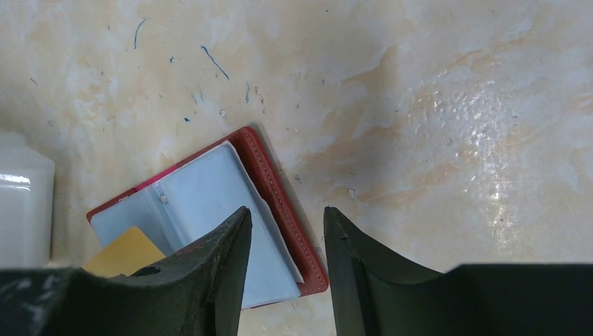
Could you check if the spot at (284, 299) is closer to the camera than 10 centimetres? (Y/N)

N.

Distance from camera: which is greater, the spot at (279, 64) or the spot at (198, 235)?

The spot at (198, 235).

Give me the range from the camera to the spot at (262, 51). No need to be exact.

About 16 centimetres.

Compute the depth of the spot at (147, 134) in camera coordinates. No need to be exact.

About 19 centimetres.

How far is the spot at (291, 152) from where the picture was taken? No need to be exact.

About 17 centimetres.

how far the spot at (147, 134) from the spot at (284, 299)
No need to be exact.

About 14 centimetres.

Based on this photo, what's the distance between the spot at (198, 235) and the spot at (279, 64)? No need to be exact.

About 11 centimetres.

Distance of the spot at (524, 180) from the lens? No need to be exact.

About 13 centimetres.

